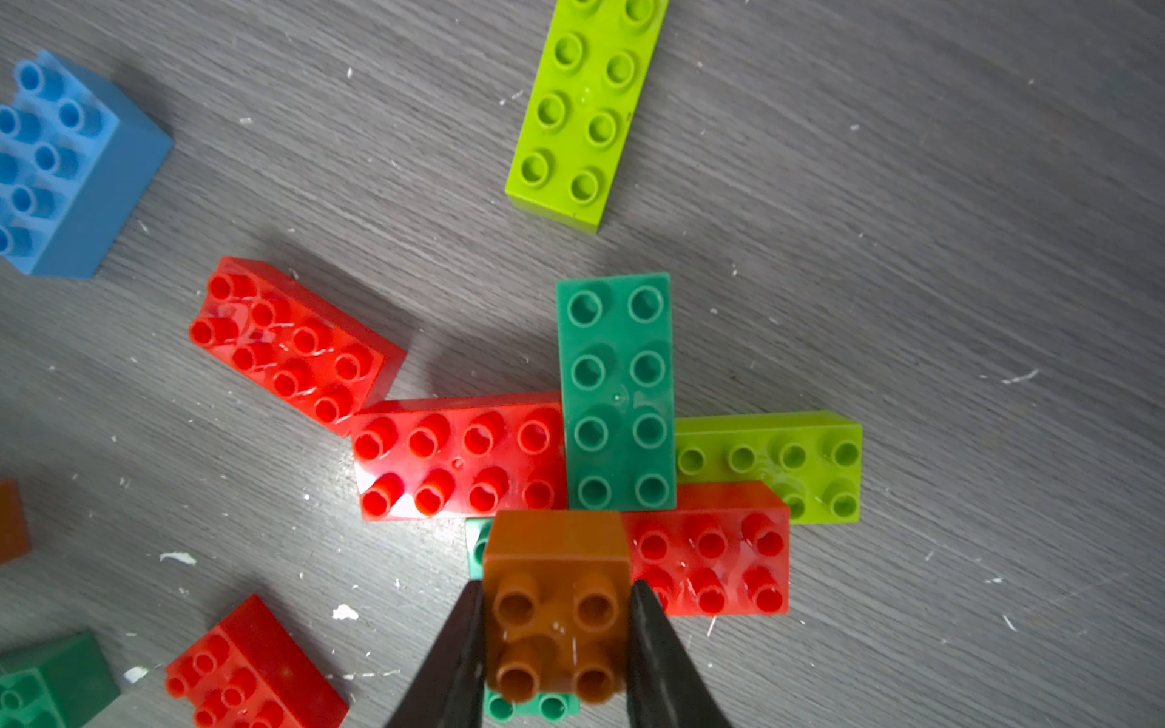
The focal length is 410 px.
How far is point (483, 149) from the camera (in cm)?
14.7
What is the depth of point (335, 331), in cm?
14.1
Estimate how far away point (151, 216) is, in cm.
15.8
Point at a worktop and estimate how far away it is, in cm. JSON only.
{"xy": [945, 188], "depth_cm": 13.8}
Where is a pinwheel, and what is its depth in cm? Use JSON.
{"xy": [620, 390], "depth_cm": 11.6}
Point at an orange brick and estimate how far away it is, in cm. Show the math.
Pixel: (555, 606)
Edges: (484, 608), (629, 607)
Apparent size = √((629 - 484)² + (608 - 607)²) = 145 px
Real size ≈ 2.8 cm
Distance = focal length · real size / apparent size = 410 · 2.8 / 145 = 7.9 cm
